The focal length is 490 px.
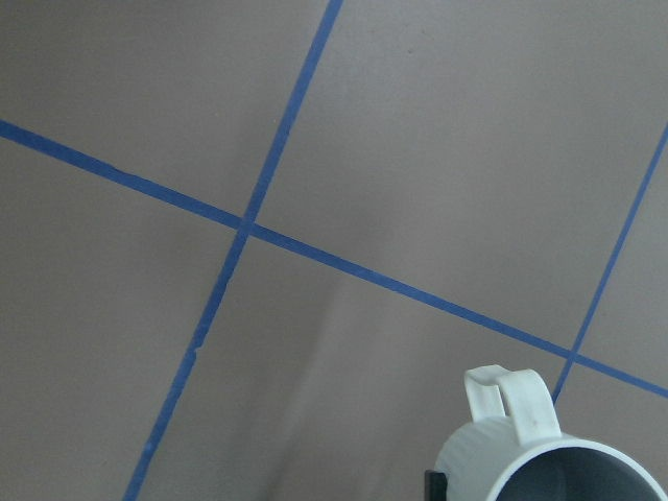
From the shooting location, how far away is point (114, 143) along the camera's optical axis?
32.9 cm

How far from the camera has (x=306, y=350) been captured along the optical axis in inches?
16.06

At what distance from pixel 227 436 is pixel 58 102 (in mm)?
274

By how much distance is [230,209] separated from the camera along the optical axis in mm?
366

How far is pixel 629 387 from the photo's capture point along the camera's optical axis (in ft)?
1.91

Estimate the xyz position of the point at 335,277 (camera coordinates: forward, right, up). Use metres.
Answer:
(0.408, 0.001, -0.020)

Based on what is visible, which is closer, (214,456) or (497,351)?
(214,456)

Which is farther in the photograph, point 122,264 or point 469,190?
point 469,190

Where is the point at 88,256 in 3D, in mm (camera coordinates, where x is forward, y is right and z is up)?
(334, -170, -2)

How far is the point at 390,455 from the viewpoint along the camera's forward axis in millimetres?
458

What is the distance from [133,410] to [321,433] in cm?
15.9

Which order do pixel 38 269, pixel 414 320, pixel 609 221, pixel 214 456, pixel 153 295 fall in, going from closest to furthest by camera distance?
pixel 38 269 → pixel 153 295 → pixel 214 456 → pixel 414 320 → pixel 609 221

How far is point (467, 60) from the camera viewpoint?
0.42 meters

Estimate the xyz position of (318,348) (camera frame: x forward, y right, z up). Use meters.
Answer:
(0.412, -0.013, -0.080)

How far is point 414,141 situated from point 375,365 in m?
0.20

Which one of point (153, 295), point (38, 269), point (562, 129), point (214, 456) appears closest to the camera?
point (38, 269)

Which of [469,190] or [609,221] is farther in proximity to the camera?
[609,221]

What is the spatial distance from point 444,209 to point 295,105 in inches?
6.39

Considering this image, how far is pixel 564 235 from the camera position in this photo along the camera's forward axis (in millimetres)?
500

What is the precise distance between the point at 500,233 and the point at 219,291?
0.887 feet

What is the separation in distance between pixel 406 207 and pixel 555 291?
0.672 feet

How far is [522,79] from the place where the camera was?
0.45m

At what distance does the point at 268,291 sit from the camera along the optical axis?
388 mm
